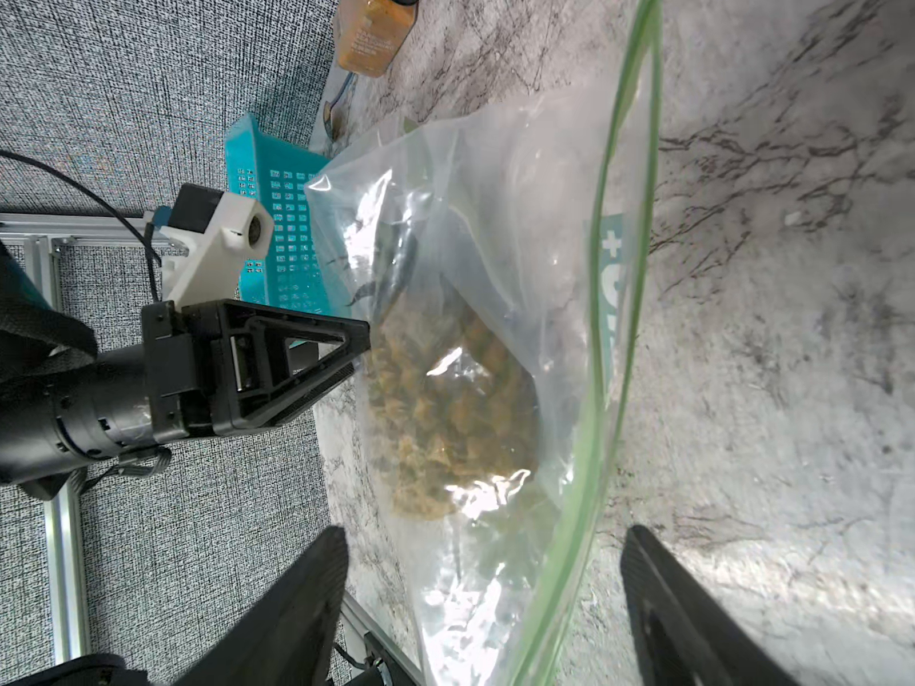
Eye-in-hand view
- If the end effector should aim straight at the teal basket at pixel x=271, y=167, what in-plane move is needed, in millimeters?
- 229mm to the left; 52mm up
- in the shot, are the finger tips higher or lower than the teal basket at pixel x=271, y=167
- lower
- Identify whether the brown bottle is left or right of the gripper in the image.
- left
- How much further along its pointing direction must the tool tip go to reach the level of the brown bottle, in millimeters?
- 310mm
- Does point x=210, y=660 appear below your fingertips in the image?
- yes
